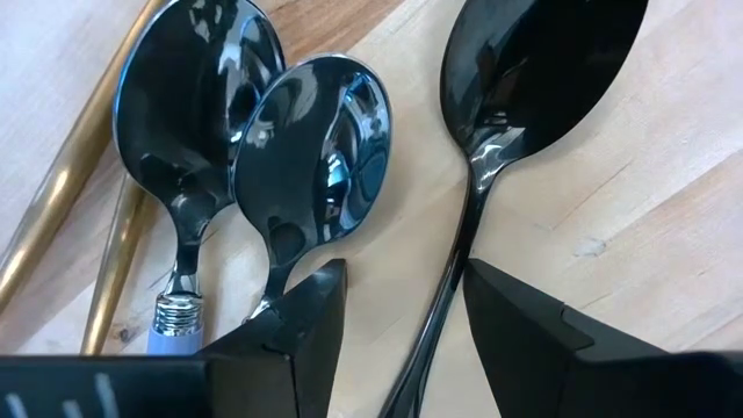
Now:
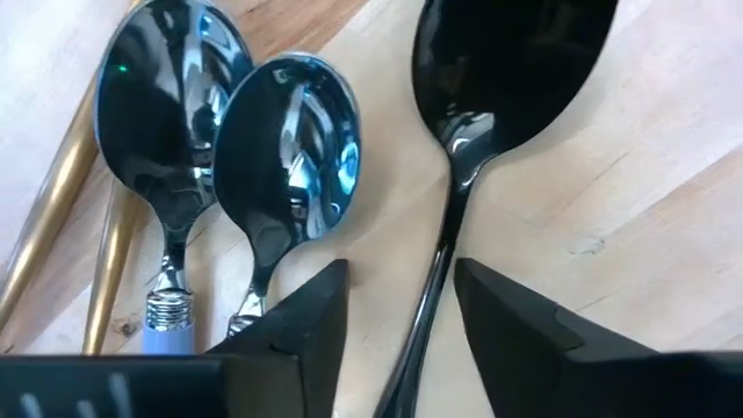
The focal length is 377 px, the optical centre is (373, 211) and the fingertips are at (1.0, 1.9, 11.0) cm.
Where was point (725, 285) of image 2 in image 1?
[706, 285]
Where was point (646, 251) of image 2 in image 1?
[641, 254]
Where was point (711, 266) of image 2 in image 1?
[696, 268]
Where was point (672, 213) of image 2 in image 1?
[667, 218]
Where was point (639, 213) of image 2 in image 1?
[637, 218]
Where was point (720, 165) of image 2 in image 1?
[710, 175]
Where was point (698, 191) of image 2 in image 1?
[690, 198]
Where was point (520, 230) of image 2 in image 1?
[529, 233]
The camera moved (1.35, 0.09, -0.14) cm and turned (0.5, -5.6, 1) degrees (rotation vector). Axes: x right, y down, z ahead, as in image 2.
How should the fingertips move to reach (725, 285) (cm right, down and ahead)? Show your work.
Match in image 1: (706, 285)
Lens distortion: small
Corrected for the turn = (706, 285) rotated by (-0.5, 5.6, -1) degrees = (780, 289)
Disparity in x = 780 - 725 = 55 px
Pixels from centre = 780 - 373 = 407 px
Depth = (focal length * move right - pixels from centre * move ahead) / disparity = (377 * 1.35 - 407 * (-0.14)) / 55 = (508.95 - (-56.98)) / 55 = 565.93 / 55 = 10.3 cm
Right of the camera = (x - centre x) * depth / focal length = (725 - 373) * 10.3 / 377 = 9.6 cm
Down from the camera = (y - centre y) * depth / focal length = (285 - 211) * 10.3 / 377 = 2.0 cm
From the fingertips = (right, down, depth) - fingertips = (9.6, 2.0, 10.3) - (1.0, 1.9, 11.0) = (8.6, 0.1, -0.7) cm
If I closed now, would that point be between the fingertips? no
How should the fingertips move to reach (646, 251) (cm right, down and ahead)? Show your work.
Match in image 1: (641, 254)
Lens distortion: small
Corrected for the turn = (641, 254) rotated by (-0.5, 5.6, -1) degrees = (702, 256)
Disparity in x = 702 - 646 = 56 px
Pixels from centre = 702 - 373 = 329 px
Depth = (focal length * move right - pixels from centre * move ahead) / disparity = (377 * 1.35 - 329 * (-0.14)) / 56 = (508.95 - (-46.06)) / 56 = 555.01 / 56 = 9.9 cm
Right of the camera = (x - centre x) * depth / focal length = (646 - 373) * 9.9 / 377 = 7.2 cm
Down from the camera = (y - centre y) * depth / focal length = (251 - 211) * 9.9 / 377 = 1.1 cm
From the fingertips = (right, down, depth) - fingertips = (7.2, 1.1, 9.9) - (1.0, 1.9, 11.0) = (6.2, -0.8, -1.1) cm
If I closed now, would that point be between the fingertips? no
